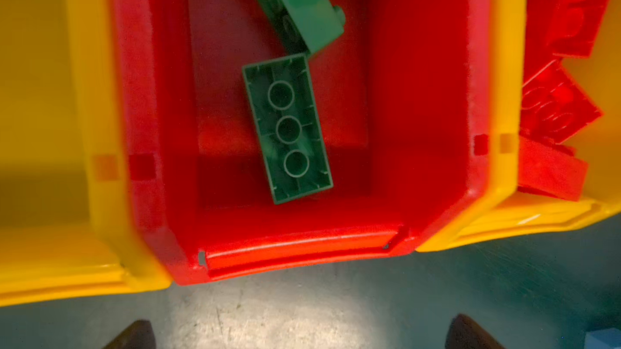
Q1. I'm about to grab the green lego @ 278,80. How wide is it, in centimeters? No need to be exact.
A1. Around 3 centimeters, I'd say.

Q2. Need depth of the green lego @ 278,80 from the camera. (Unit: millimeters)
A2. I'd estimate 141 millimeters.

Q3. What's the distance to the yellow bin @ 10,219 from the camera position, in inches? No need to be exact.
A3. About 6 inches.

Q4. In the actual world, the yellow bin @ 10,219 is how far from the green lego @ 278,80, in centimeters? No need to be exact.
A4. It comes to 15 centimeters.

